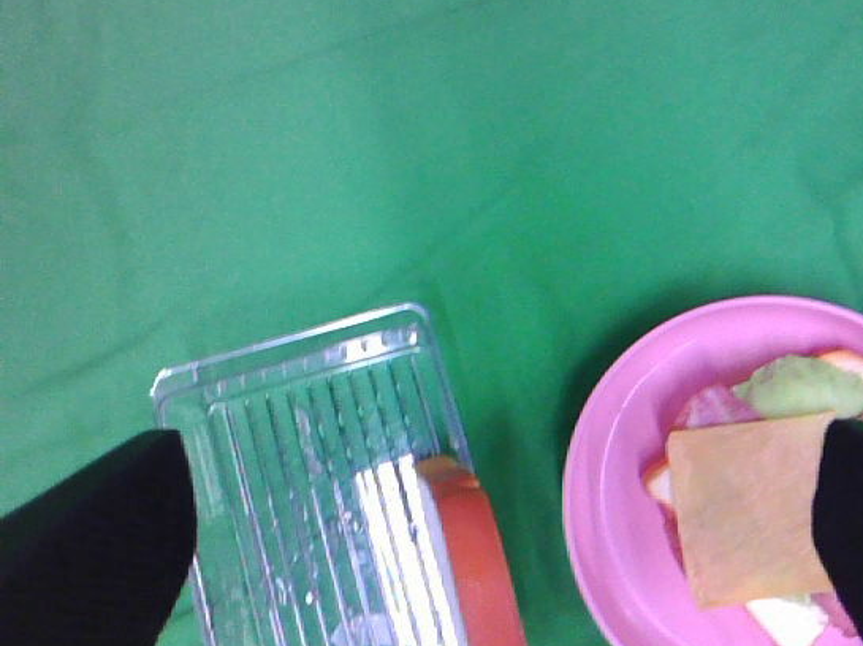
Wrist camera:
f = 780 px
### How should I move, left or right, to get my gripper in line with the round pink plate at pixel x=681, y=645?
Right

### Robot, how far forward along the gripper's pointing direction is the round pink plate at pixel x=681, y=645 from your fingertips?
About 19.0 centimetres

